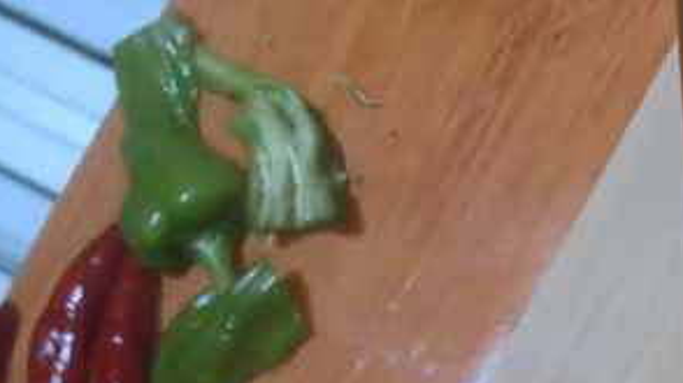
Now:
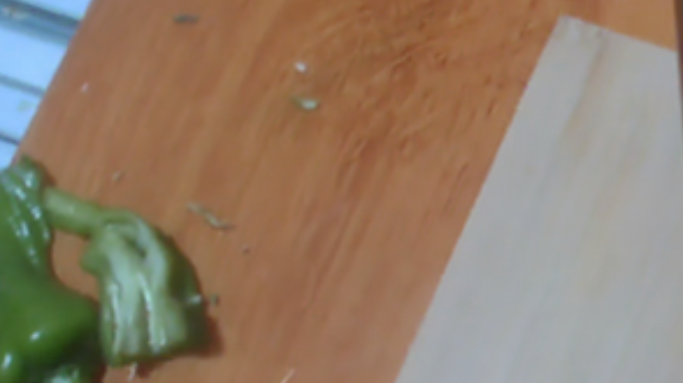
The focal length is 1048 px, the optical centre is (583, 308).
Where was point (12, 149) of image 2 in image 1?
[163, 2]
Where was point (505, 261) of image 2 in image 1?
[657, 173]
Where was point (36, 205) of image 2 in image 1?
[185, 62]
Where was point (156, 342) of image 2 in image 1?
[302, 216]
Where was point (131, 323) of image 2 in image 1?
[278, 194]
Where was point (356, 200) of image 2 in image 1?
[506, 91]
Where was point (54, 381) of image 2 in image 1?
[198, 244]
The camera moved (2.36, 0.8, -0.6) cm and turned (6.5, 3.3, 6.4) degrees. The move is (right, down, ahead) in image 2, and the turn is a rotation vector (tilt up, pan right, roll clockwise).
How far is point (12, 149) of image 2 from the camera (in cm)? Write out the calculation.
Match in image 1: (163, 2)
Lens distortion: small
Without the rotation = (163, 2) rotated by (-6.5, -3.3, -6.4) degrees = (77, 173)
Parallax in x = 77 − 12 = 65 px
Pixels from centre = 77 − 583 = -506 px
Depth = (focal length × move right − pixels from centre × move ahead) / parallax = (1048 × 2.36 − (-506) × (-0.6)) / 65 = (2473.28 − 303.6) / 65 = 2169.68 / 65 = 33.4 cm
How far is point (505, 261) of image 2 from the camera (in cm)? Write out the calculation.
Match in image 1: (657, 173)
Lens distortion: small
Without the rotation = (657, 173) rotated by (-6.5, -3.3, -6.4) degrees = (587, 289)
Parallax in x = 587 − 505 = 82 px
Pixels from centre = 587 − 583 = 4 px
Depth = (focal length × move right − pixels from centre × move ahead) / parallax = (1048 × 2.36 − 4 × (-0.6)) / 82 = (2473.28 − (-2.4)) / 82 = 2475.68 / 82 = 30.2 cm
